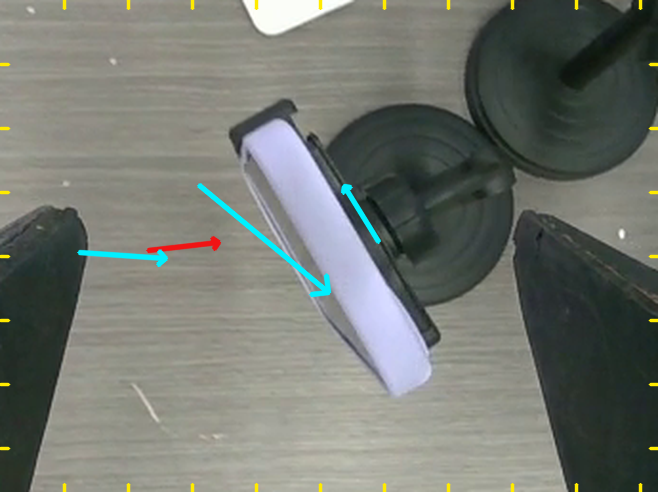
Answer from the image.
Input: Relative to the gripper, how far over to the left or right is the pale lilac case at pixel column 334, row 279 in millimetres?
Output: 9 mm to the right
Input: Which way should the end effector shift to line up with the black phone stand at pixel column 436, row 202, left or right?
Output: right
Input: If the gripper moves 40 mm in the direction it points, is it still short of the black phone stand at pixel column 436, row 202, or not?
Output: yes
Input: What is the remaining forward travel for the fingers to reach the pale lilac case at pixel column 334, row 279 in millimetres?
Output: 6 mm
